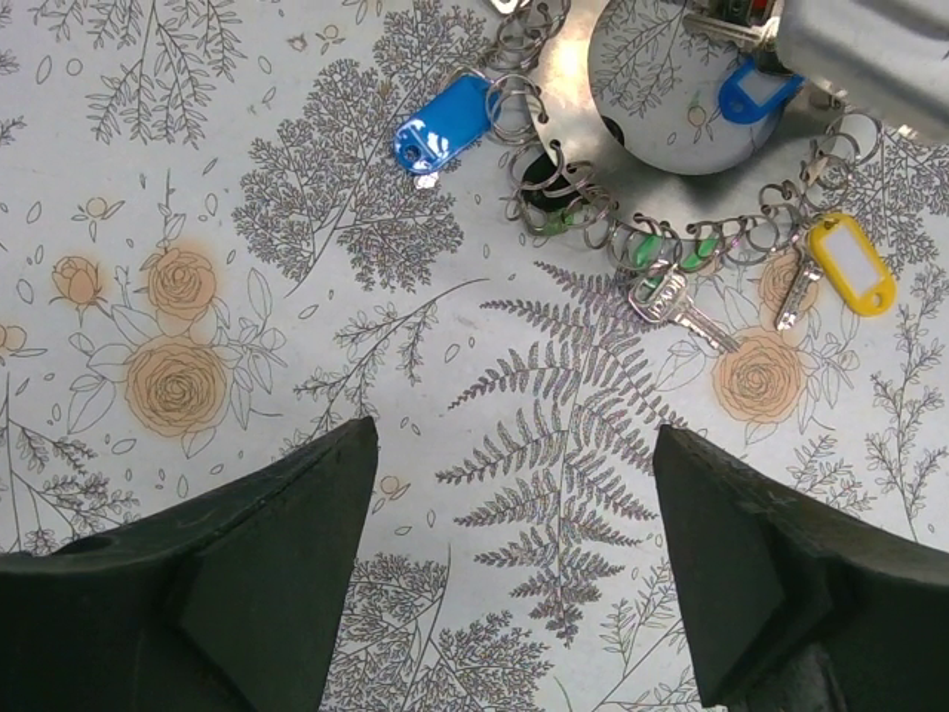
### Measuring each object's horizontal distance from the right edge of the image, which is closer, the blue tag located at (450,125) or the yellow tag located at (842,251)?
the yellow tag

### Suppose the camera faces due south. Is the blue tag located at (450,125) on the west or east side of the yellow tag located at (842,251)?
east

